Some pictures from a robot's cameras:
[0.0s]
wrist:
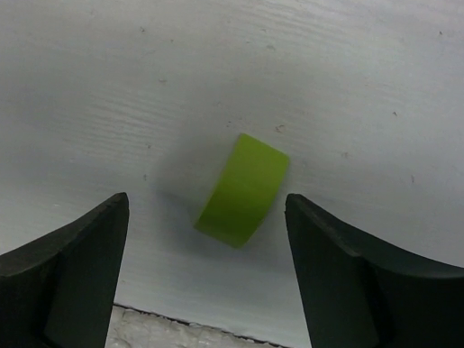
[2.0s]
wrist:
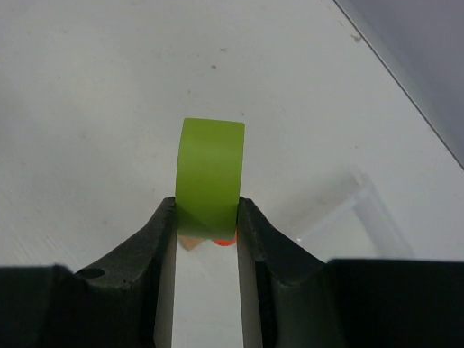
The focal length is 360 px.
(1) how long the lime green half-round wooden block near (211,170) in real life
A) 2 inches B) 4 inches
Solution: A
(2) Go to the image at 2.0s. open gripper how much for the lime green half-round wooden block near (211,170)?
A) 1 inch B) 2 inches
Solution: A
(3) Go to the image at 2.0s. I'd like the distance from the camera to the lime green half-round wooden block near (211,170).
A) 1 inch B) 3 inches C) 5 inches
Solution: C
